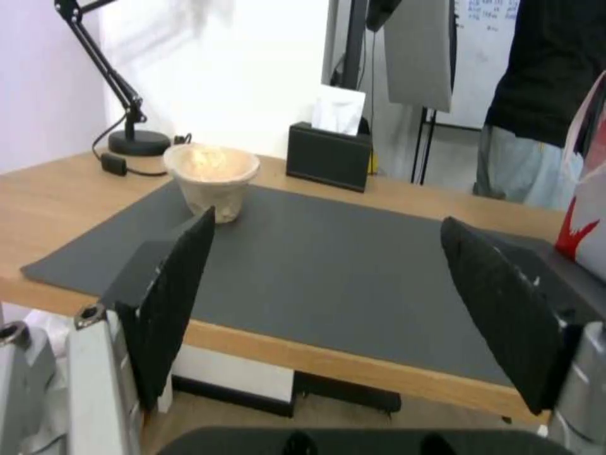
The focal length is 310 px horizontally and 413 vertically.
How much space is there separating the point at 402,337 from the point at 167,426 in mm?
1099

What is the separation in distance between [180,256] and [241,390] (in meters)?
1.26

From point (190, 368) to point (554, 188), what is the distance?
4.982 feet

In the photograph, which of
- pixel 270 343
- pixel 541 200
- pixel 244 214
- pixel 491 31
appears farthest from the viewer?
pixel 491 31

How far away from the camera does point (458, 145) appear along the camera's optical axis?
281.3cm

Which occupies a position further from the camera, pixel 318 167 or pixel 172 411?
pixel 172 411

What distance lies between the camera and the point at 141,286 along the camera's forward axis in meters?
0.09

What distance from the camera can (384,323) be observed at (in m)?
0.35

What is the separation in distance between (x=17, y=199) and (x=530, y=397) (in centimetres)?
63.8

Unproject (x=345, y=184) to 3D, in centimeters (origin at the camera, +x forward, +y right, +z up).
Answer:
(74.9, 10.7, 8.2)

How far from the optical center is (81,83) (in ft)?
3.09

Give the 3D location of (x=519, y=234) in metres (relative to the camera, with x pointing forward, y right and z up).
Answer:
(0.649, 0.466, -0.008)

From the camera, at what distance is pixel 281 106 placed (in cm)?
90.3

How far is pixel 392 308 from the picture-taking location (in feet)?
1.23

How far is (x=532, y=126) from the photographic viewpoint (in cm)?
115.2

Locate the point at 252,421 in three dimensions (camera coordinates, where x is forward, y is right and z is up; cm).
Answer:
(120.7, -19.4, -56.7)

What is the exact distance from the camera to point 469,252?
10.8cm

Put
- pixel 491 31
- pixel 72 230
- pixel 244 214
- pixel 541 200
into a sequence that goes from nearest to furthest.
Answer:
pixel 72 230, pixel 244 214, pixel 541 200, pixel 491 31

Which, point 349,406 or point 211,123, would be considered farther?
point 349,406

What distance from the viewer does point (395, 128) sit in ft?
9.67

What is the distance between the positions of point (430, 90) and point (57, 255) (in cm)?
191.6

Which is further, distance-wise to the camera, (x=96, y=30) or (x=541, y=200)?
(x=541, y=200)

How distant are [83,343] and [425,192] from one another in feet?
2.82
